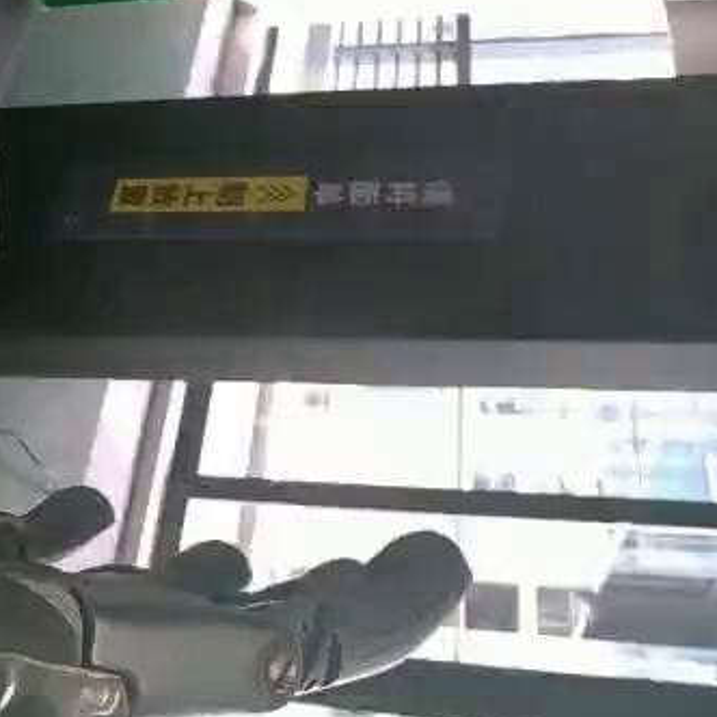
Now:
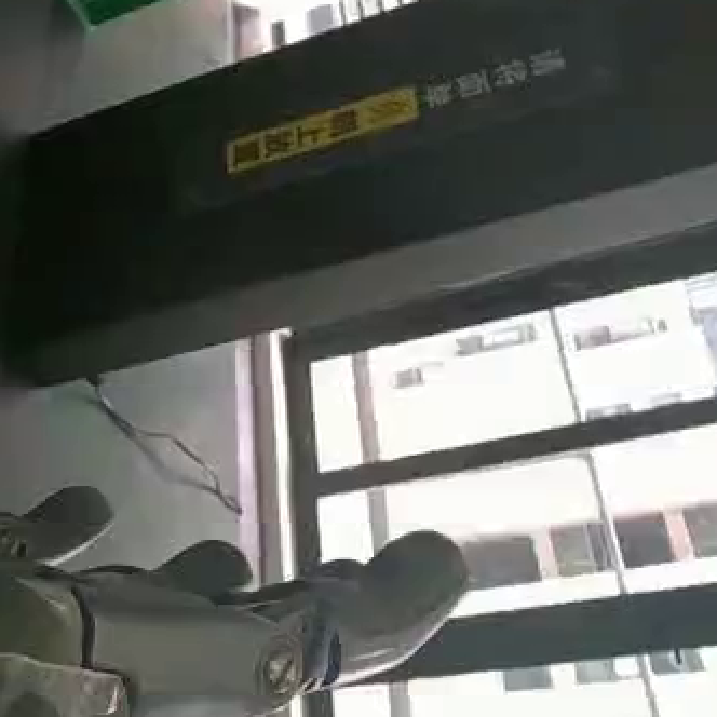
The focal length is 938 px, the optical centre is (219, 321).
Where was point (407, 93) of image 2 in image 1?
[300, 183]
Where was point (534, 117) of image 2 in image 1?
[410, 244]
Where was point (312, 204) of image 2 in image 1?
[179, 269]
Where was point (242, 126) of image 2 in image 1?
[136, 168]
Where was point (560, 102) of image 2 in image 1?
[438, 236]
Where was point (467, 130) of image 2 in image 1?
[345, 238]
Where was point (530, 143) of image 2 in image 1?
[398, 269]
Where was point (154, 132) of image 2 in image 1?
[55, 149]
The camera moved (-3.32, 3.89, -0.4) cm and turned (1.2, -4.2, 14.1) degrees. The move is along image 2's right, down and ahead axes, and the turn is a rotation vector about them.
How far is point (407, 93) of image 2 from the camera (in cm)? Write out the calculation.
Match in image 1: (300, 183)
Lens distortion: small
With the camera's turn undone = (300, 183) rotated by (-1.2, 4.2, -14.1) degrees = (335, 178)
Disparity in y = 178 − 93 = 85 px
Pixels from centre = 178 − 321 = -143 px
Depth = (focal length × move down − pixels from centre × move ahead) ÷ disparity = (938 × 3.89 − (-143) × (-0.4)) ÷ 85 = (3648.82 − 57.2) ÷ 85 = 3591.62 ÷ 85 = 42.3 cm
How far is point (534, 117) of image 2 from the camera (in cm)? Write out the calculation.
Match in image 1: (410, 244)
Lens distortion: small
With the camera's turn undone = (410, 244) rotated by (-1.2, 4.2, -14.1) degrees = (459, 209)
Disparity in y = 209 − 117 = 92 px
Pixels from centre = 209 − 321 = -112 px
Depth = (focal length × move down − pixels from centre × move ahead) ÷ disparity = (938 × 3.89 − (-112) × (-0.4)) ÷ 92 = (3648.82 − 44.8) ÷ 92 = 3604.02 ÷ 92 = 39.2 cm
